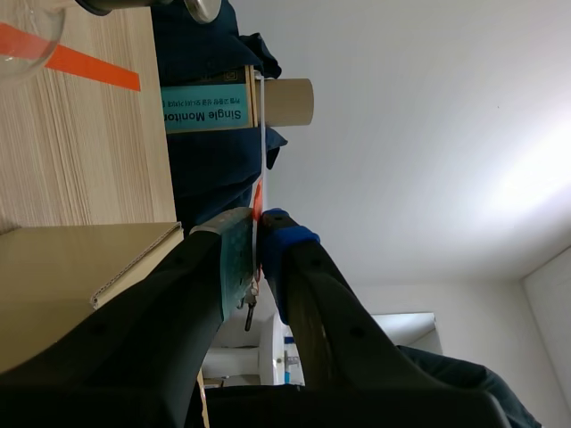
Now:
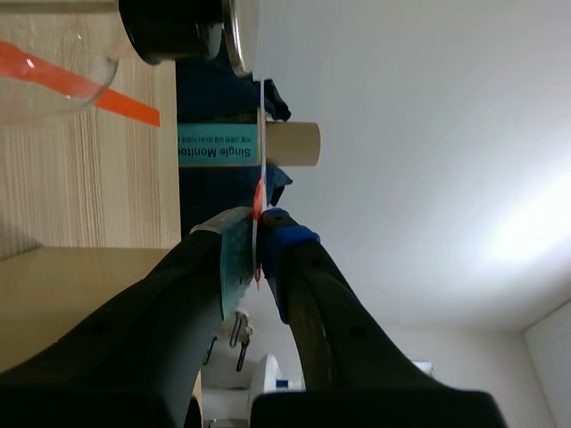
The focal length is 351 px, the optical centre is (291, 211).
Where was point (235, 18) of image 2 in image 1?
out of view
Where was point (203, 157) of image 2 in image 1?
[192, 121]
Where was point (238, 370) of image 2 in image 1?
[247, 330]
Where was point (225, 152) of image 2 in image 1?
[214, 115]
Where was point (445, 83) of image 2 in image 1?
[445, 27]
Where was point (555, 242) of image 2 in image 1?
[556, 191]
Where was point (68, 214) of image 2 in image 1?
[45, 191]
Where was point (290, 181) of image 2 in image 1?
[285, 142]
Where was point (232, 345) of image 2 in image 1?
[239, 307]
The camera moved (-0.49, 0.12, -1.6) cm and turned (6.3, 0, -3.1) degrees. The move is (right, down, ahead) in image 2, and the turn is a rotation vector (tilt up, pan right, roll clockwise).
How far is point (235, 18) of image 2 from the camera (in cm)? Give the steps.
Match in image 1: out of view, so can't triangulate
Depth by eye ≈ 10.8 cm
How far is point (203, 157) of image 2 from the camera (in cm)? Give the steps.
Match in image 1: (192, 121)
Lens distortion: small
Without the rotation = (192, 121) rotated by (-6.3, 0, 3.1) degrees = (198, 156)
Disparity in x = 198 - 203 = -5 px, too small to triangulate
Depth by eye ≈ 55.8 cm
